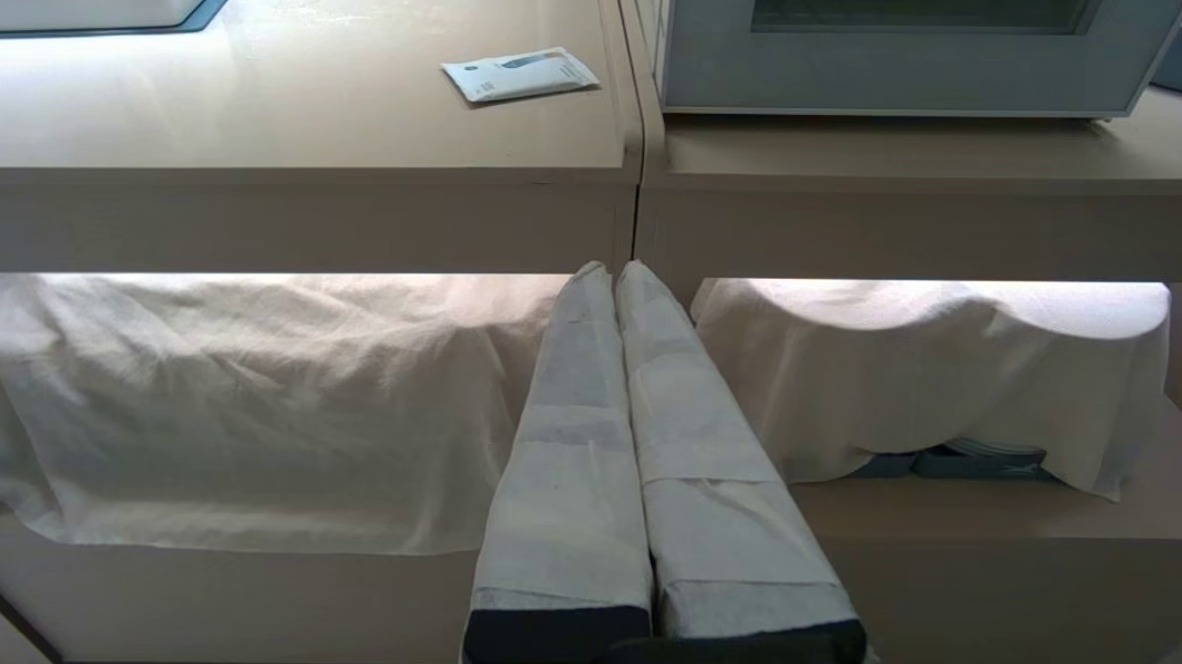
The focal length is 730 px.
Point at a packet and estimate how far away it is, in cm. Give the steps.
Location: (547, 70)
Endpoints: (457, 84), (585, 65)
Apparent size = √((585 − 457)² + (84 − 65)²) = 129 px
Real size ≈ 12.1 cm
Depth = focal length × real size / apparent size = 730 × 12.1 / 129 = 68.5 cm
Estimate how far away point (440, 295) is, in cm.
87.1
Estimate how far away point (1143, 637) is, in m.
1.04
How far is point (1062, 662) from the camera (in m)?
1.09
